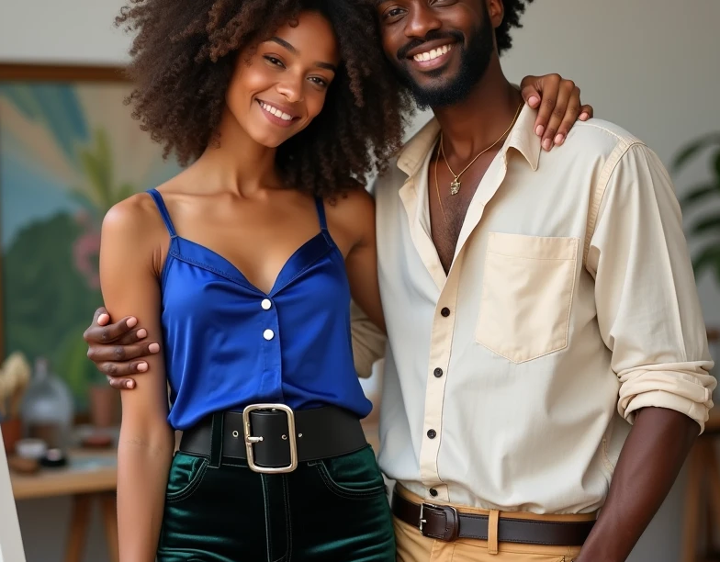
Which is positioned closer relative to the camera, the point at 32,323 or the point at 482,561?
the point at 482,561

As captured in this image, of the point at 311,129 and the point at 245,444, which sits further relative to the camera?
the point at 311,129

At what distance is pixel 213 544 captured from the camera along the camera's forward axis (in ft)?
5.49

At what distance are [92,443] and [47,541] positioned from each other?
45cm

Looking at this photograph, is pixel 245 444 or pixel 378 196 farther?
pixel 378 196

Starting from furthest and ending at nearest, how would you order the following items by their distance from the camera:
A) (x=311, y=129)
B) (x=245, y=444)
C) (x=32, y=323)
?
(x=32, y=323) > (x=311, y=129) > (x=245, y=444)

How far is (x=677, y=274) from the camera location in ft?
5.65

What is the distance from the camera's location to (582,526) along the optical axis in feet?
5.84

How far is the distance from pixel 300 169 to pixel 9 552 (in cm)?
93

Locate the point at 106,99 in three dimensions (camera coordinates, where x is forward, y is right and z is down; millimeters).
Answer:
(3704, -916, -654)

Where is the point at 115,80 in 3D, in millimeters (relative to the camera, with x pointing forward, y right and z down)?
(3698, -882, -723)

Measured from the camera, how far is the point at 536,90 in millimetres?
1911

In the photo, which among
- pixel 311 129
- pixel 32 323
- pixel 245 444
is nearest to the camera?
pixel 245 444

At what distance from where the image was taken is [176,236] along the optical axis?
1.74m

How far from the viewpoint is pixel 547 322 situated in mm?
1762

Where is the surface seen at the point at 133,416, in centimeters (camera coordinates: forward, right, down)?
(171, -37, 22)

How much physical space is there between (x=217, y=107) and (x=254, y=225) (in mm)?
251

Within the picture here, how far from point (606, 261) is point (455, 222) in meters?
0.30

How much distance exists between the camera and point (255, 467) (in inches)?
65.7

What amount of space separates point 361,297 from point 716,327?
3106mm

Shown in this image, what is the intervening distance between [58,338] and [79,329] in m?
0.08

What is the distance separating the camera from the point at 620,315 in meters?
1.72

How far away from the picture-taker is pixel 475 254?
1834mm
